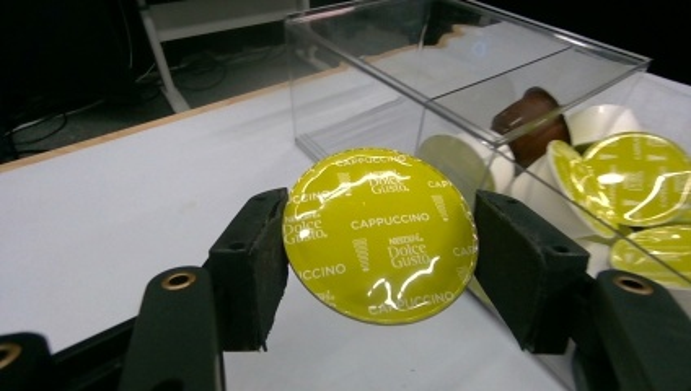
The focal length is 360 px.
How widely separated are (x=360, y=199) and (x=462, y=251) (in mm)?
30

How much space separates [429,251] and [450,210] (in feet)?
0.044

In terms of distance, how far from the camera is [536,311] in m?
0.072

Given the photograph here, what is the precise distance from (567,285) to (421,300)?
3.2cm

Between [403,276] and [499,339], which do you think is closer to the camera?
[403,276]

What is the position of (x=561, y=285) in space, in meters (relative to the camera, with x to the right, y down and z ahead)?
(0.043, 0.018, 0.070)

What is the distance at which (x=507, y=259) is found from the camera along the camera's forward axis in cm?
8.2

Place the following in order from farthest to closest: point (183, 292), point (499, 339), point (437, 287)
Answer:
1. point (499, 339)
2. point (437, 287)
3. point (183, 292)

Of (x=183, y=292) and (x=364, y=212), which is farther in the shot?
(x=364, y=212)

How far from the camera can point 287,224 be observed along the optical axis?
0.093m

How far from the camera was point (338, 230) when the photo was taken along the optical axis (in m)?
0.093

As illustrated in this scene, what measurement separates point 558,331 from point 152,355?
0.249ft

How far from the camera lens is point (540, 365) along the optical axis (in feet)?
0.829

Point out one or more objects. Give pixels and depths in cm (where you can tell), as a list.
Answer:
- yellow-lidded coffee capsule (378,235): 9.3 cm
- clear plastic box (457,74)

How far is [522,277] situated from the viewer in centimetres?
7.7

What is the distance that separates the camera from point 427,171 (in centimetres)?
10.4

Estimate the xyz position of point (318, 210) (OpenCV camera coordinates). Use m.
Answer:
(-0.007, 0.004, 0.095)

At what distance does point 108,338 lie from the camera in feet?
0.204
